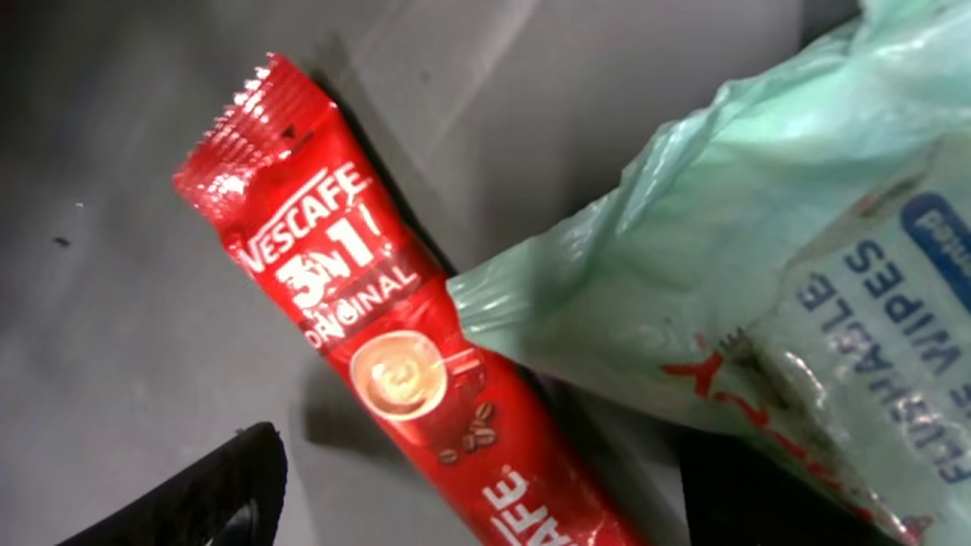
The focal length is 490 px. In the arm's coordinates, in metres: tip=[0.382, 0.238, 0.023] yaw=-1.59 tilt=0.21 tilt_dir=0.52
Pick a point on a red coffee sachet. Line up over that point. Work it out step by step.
Red coffee sachet: at (380, 349)
Spot straight below the gripper: (482, 448)
Error right in the picture ≈ -0.017 m
Error up in the picture ≈ 0.023 m
Picture right, in the arm's axes = (cos(yaw), sin(yaw)) = (cos(-1.59), sin(-1.59)) = (-0.019, -1.000)
Picture up, in the arm's axes = (-sin(yaw), cos(yaw)) = (1.000, -0.019)
Move = error right × picture right + error up × picture up = -0.017 × (-0.019, -1.000) + 0.023 × (1.000, -0.019) = (0.023, 0.017) m
New position = tip + move = (0.382, 0.238) + (0.023, 0.017) = (0.405, 0.255) m
Distance to move = √(0.023² + 0.017²) = 0.029 m
Lined up before moving (within 0.02 m)? 0.029 ≥ 0.02, so no
